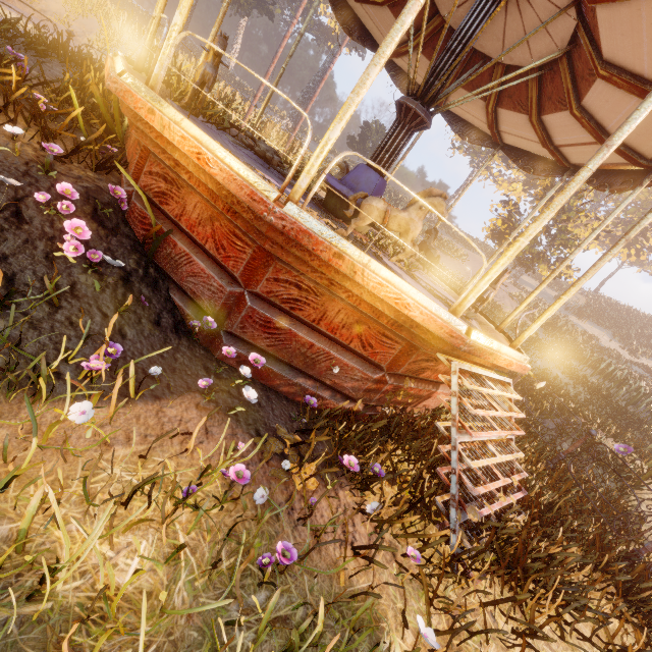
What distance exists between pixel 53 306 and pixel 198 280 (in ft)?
3.94

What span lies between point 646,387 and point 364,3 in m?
26.5

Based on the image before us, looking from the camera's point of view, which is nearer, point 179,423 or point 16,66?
point 179,423

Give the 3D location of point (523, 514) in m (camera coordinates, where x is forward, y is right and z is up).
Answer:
(3.96, 2.39, -2.29)

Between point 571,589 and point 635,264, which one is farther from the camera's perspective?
point 635,264

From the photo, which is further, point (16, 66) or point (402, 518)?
point (16, 66)

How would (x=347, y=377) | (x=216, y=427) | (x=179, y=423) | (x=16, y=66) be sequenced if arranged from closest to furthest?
(x=179, y=423) → (x=216, y=427) → (x=347, y=377) → (x=16, y=66)

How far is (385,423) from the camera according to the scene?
3693mm

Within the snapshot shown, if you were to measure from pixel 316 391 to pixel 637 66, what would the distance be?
207 inches

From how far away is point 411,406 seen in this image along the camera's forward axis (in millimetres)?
4594

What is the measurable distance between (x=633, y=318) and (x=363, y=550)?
5041 centimetres

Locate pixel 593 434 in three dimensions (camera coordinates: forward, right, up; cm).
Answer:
(611, 501, -203)

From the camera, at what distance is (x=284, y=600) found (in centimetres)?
193

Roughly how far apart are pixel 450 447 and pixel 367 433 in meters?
0.94

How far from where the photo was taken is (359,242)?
4.82 metres

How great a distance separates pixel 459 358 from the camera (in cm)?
390

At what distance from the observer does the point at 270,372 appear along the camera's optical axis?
364 cm

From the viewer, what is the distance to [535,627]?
2490 mm

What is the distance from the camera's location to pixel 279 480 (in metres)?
2.72

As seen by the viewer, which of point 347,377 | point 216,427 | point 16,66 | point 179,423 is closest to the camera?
point 179,423

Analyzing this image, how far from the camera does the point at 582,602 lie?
2.66 m

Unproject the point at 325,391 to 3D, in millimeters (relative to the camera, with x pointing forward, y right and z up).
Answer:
(3816, -6, -769)

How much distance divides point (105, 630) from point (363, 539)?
190 cm
